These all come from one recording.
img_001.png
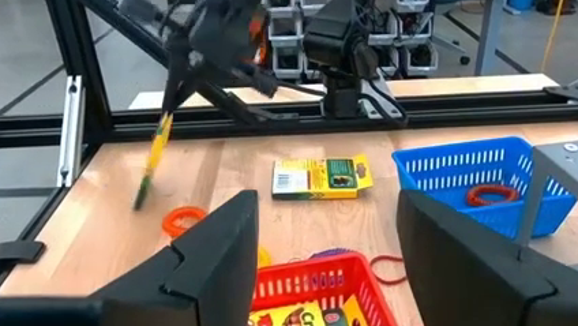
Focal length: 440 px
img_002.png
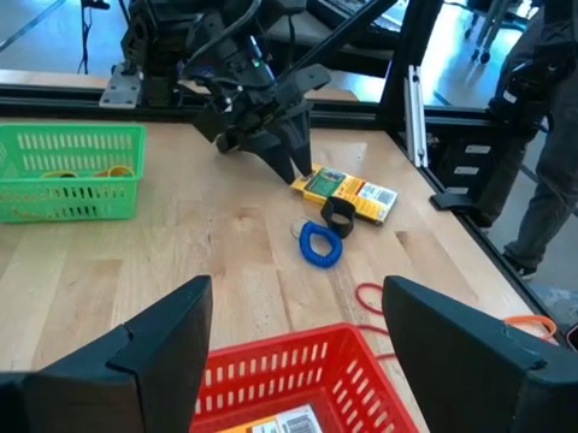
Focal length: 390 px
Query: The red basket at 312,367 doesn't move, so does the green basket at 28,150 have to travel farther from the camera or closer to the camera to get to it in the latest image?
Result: Closer.
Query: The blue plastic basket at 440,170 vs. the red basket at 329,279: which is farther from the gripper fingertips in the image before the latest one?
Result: The blue plastic basket.
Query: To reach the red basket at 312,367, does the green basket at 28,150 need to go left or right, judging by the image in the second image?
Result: Right.
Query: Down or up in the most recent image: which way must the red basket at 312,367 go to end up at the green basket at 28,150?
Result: Up.
